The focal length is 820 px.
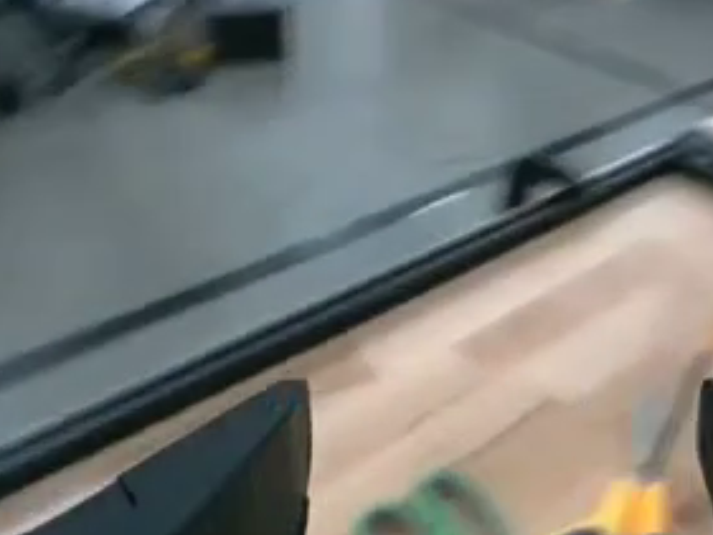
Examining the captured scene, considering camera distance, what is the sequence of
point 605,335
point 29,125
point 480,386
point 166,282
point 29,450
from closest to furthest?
point 29,450
point 480,386
point 605,335
point 166,282
point 29,125

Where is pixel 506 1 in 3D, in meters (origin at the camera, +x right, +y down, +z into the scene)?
(0.798, -1.406, 4.278)

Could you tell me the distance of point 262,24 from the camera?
132.72 inches

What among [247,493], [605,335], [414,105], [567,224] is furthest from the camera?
[414,105]

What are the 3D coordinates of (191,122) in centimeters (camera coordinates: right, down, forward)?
(-56.4, -50.5, 293.7)

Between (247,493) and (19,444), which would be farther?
(19,444)

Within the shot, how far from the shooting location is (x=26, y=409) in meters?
1.749

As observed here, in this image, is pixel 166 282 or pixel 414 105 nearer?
pixel 166 282

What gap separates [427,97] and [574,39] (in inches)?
42.58

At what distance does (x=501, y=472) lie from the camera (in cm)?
45.8

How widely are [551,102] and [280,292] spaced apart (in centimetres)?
160.6

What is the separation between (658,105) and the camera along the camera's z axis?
323.7 centimetres

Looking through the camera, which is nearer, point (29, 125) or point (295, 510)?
point (295, 510)

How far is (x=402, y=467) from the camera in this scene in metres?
0.461

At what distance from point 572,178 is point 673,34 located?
3732 mm

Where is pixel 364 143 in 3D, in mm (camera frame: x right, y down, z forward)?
(35, -429, 2853)

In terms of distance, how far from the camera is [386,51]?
360.5 centimetres

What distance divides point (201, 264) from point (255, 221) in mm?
257

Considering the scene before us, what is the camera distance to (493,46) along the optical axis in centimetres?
368.8

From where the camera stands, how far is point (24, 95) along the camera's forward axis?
120.06 inches

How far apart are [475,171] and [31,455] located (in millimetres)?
2353

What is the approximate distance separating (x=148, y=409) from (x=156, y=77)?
9.777ft

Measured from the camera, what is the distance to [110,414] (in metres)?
0.473
